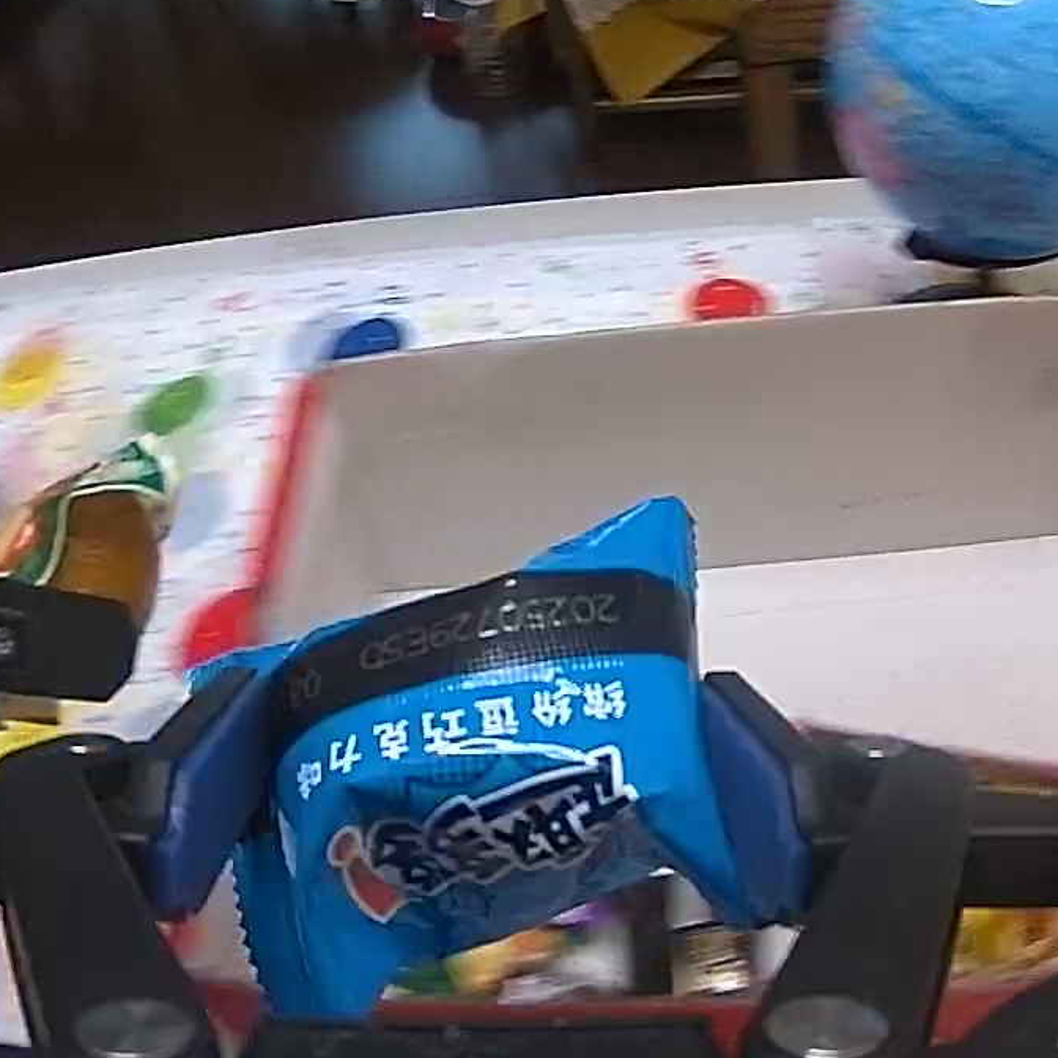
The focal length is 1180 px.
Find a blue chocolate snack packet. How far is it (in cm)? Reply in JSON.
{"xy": [488, 758], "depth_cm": 11.7}
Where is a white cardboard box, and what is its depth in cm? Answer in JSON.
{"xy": [951, 523], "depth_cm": 41.0}
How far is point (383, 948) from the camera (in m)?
0.122
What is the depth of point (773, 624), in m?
0.407
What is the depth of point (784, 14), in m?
0.833
